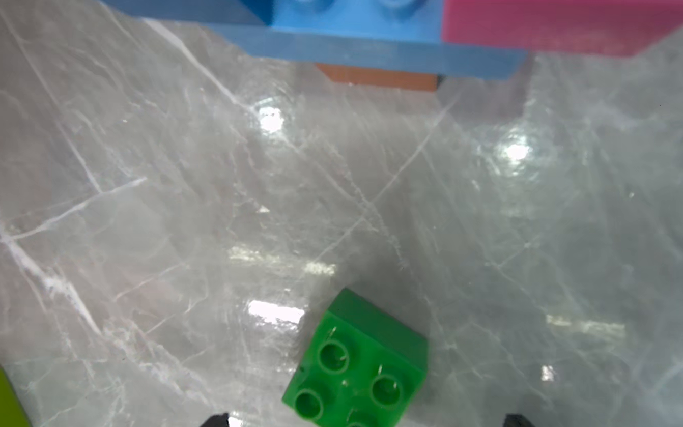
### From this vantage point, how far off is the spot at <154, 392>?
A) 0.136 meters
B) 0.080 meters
A

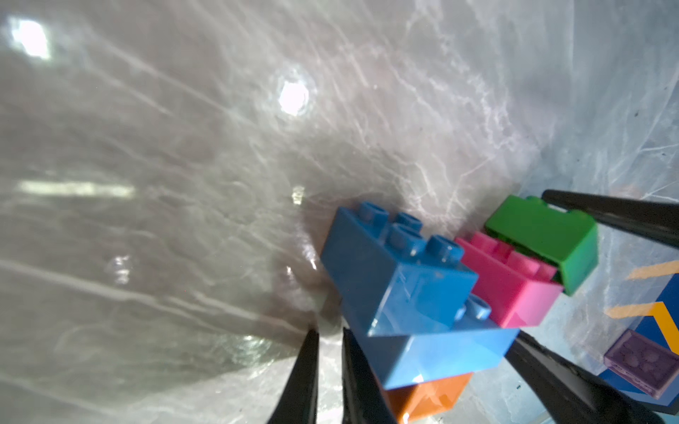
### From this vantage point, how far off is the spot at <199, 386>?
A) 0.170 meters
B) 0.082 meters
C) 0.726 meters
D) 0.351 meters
B

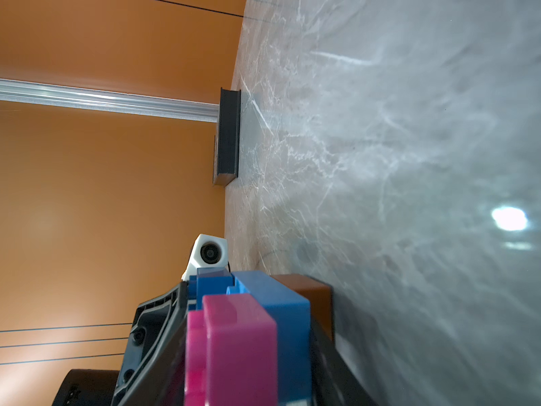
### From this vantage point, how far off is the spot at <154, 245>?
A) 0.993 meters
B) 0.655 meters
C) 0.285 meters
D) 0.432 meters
B

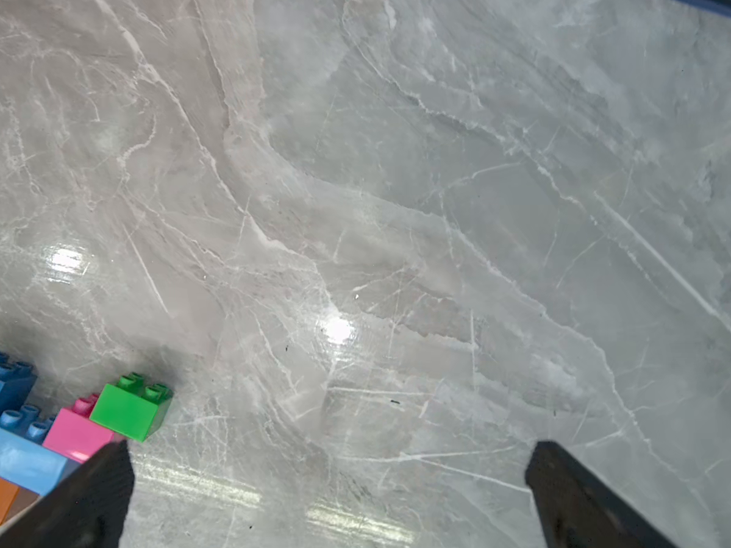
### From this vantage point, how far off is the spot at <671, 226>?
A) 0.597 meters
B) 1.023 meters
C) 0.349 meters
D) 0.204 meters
C

